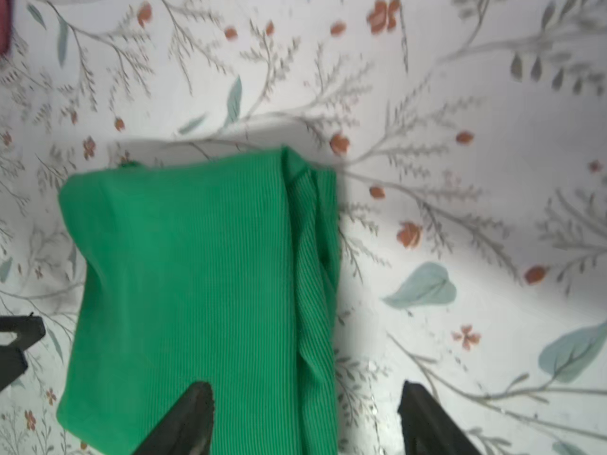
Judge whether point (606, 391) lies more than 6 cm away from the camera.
yes
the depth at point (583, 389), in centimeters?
Somewhere near 12.6 cm.
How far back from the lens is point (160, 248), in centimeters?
Its depth is about 17.6 cm.
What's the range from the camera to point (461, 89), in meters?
Close to 0.140 m.
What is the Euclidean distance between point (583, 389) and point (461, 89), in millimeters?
They're about 126 mm apart.
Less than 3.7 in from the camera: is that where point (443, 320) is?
no
